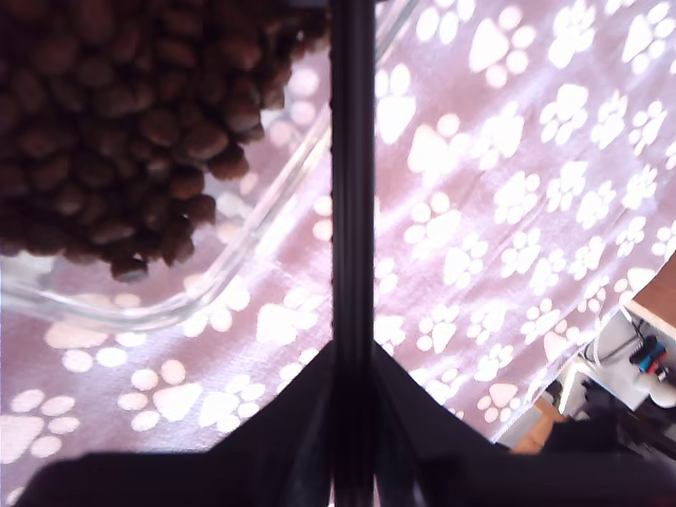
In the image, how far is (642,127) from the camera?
0.290 meters

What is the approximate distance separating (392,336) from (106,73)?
7.81 inches

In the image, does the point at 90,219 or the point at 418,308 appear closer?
the point at 90,219

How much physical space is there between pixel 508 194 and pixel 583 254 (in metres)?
0.104

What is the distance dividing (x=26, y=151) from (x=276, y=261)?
0.369 feet

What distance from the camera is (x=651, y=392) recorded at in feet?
5.025

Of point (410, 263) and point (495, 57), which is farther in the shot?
point (410, 263)

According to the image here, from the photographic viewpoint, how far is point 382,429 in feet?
0.323

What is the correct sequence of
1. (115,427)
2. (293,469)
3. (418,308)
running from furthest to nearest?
(418,308) → (115,427) → (293,469)

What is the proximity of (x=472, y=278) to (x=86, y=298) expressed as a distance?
0.647 ft

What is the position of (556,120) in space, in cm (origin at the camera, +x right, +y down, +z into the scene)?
(10.9, -7.0, 25.0)

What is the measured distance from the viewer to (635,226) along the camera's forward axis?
34.2 centimetres

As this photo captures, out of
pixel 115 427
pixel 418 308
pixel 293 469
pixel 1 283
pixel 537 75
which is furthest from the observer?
pixel 418 308

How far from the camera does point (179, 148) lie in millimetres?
117

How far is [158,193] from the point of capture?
0.392 ft

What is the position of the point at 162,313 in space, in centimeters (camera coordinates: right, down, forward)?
(-7.1, 2.2, 18.6)

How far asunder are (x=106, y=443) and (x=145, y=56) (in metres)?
0.165

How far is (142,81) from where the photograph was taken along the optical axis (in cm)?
10.7

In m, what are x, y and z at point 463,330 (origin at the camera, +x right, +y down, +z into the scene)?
(0.073, 0.046, 0.296)

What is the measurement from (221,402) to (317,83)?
0.148 m

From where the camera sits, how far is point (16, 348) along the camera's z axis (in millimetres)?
164

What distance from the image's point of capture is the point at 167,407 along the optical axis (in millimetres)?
208

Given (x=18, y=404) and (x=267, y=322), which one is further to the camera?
(x=267, y=322)
